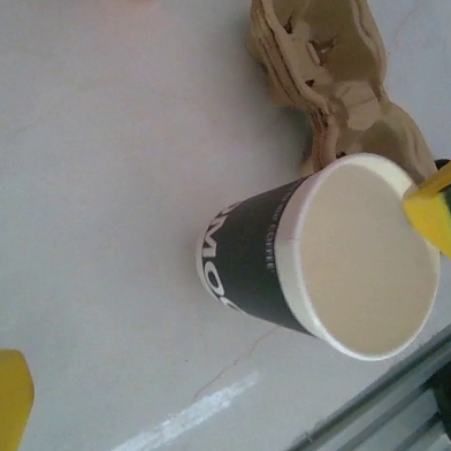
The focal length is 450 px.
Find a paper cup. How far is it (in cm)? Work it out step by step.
Location: (320, 255)
Endpoints: (286, 184), (360, 358)
Span in the image = sqrt((360 - 286)^2 + (358 - 184)^2) = 189 px
Real span: about 7.8 cm
Depth = focal length * real span / span in the image = 450 * 7.8 / 189 = 18.6 cm
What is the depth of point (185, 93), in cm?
31.8
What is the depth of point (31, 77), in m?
0.264
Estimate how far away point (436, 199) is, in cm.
18.2
